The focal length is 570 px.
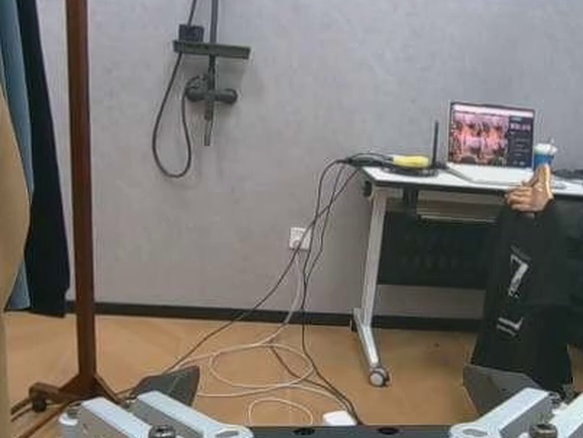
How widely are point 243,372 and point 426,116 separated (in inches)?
49.30

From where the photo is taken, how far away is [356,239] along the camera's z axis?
2436mm

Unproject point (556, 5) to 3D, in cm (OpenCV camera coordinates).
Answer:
(105.5, -85.2, 227.2)

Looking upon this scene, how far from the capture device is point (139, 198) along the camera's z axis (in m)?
2.35

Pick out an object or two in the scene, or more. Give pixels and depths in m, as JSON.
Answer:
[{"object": "dark cloth", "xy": [520, 295], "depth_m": 1.523}, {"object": "garment", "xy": [42, 181], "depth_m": 0.988}]

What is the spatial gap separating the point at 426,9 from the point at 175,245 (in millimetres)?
1383

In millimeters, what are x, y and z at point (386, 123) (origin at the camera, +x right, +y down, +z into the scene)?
(392, -388, 2342)

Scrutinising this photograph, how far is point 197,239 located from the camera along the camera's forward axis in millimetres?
2404

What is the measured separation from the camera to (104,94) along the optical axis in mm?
2252

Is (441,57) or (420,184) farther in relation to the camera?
(441,57)

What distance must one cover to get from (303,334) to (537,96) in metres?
1.39

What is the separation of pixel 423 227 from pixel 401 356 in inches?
20.85

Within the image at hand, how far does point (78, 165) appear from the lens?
1488 mm

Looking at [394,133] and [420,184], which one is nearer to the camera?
[420,184]

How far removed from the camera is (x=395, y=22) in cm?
225.4

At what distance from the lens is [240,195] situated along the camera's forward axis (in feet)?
7.79

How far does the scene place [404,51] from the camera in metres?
2.28

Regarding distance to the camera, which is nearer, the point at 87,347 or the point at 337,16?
the point at 87,347
